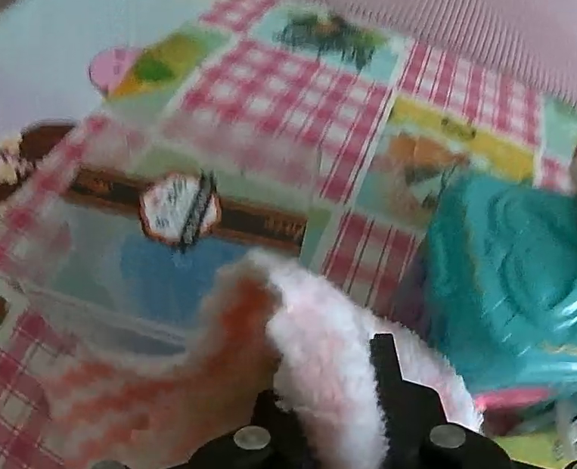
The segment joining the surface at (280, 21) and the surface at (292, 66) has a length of 6.7 centimetres.
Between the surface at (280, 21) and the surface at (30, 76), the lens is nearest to the surface at (30, 76).
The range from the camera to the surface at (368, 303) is 22.9 centimetres.
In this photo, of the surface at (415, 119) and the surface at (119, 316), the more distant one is the surface at (415, 119).
